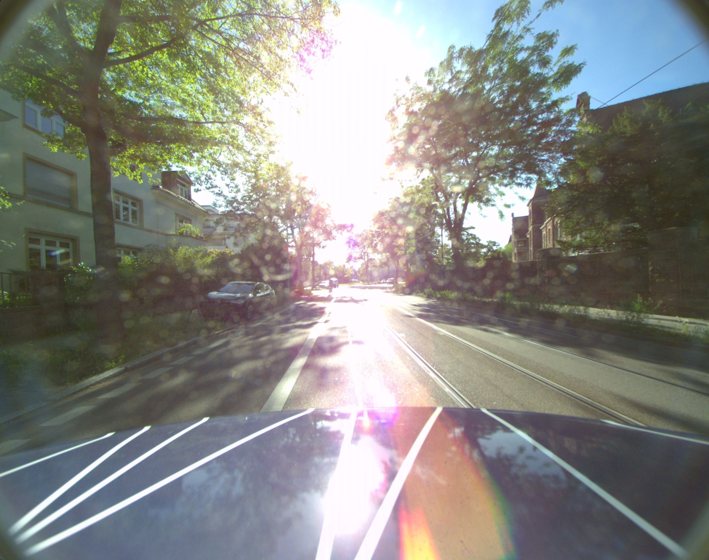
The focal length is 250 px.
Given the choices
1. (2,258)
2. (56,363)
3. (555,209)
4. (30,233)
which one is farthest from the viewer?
(555,209)

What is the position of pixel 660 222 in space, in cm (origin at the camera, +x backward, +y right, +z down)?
(-1253, 1533, -301)

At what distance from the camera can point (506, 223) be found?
1688 centimetres

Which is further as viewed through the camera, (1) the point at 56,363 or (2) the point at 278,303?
(2) the point at 278,303

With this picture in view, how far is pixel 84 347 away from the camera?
18.0 feet

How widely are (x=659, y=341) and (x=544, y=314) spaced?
316 cm

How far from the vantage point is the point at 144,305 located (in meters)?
9.97

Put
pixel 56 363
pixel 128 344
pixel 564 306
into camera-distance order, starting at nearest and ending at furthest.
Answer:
1. pixel 56 363
2. pixel 128 344
3. pixel 564 306

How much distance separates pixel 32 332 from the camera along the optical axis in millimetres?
6562

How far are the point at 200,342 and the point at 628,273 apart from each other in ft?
48.0

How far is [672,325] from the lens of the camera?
23.7 feet

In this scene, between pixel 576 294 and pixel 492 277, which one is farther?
pixel 492 277

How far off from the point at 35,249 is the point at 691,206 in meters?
29.3

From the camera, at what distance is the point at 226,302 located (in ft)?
31.6

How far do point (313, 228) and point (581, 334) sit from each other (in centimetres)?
3618

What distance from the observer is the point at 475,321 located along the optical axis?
9688 mm

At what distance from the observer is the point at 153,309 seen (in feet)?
34.3

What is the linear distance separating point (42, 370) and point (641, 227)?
22.8 m

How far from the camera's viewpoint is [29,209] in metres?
10.6

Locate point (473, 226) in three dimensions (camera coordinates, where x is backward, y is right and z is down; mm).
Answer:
(-43256, 20413, -9766)

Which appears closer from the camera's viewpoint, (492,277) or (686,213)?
(686,213)

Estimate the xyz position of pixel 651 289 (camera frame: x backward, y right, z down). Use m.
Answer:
(-8.33, 9.90, 0.24)

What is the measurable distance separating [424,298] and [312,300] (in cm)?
942
